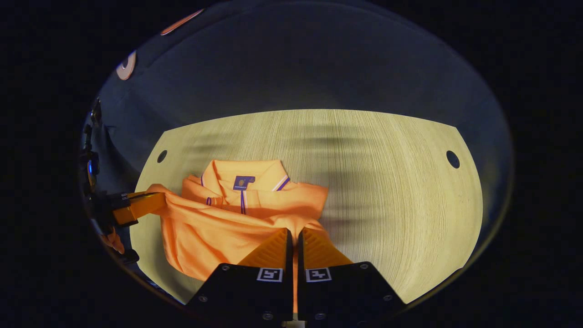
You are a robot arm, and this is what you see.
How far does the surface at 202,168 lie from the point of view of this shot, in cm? 27.8 cm
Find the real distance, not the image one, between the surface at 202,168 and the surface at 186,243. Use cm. 18.4 cm
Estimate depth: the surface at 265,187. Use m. 0.221 m
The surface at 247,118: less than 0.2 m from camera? no
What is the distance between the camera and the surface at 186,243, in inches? 6.8 in
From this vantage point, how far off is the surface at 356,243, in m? 0.167 m
